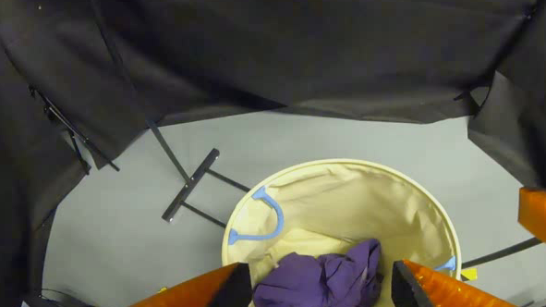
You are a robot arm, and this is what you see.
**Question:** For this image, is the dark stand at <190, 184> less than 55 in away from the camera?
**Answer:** yes

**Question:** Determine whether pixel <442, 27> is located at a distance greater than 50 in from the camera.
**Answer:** no

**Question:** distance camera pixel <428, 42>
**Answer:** 29.6 in

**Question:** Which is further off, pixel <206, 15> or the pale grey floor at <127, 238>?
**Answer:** the pale grey floor at <127, 238>

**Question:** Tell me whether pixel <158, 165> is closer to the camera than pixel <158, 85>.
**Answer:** no

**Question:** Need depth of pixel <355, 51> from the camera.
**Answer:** 31.1 in

